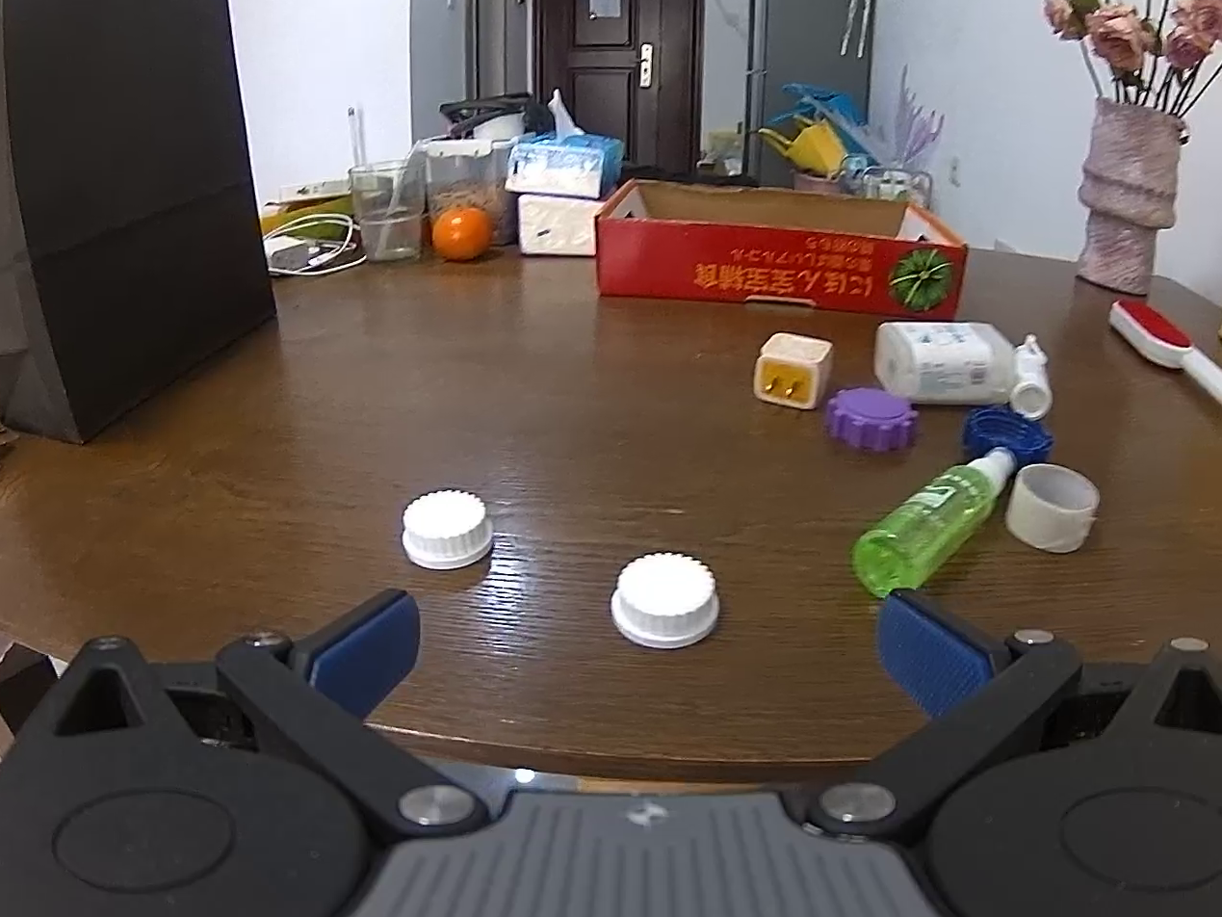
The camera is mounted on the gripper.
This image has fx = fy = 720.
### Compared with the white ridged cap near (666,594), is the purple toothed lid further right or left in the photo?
right

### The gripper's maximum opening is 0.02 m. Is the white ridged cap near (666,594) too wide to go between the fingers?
yep

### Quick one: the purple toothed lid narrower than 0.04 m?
nope

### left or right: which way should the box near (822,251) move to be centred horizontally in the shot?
left

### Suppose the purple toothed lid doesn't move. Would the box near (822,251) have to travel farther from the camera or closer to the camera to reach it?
closer

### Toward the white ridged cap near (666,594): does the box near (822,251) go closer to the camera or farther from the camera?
closer

